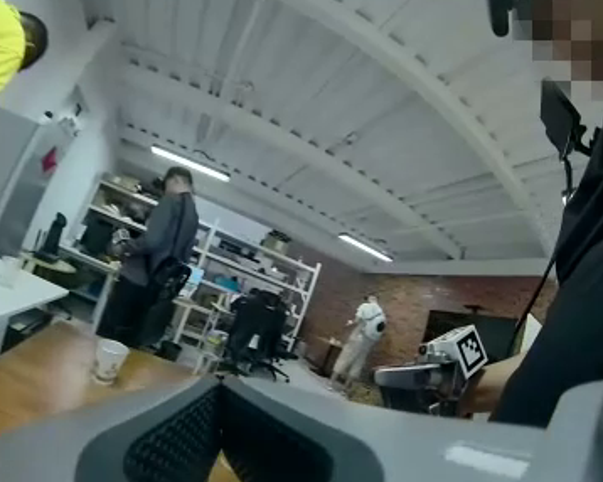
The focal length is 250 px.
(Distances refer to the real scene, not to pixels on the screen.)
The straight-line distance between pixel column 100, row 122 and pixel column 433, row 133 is 3.3 meters.
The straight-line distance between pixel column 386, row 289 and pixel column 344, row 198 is 2.2 meters.
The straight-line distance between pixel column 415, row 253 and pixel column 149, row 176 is 5.1 meters.
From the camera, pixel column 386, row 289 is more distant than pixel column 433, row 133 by 2.8 meters.
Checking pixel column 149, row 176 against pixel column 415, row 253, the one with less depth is pixel column 149, row 176.
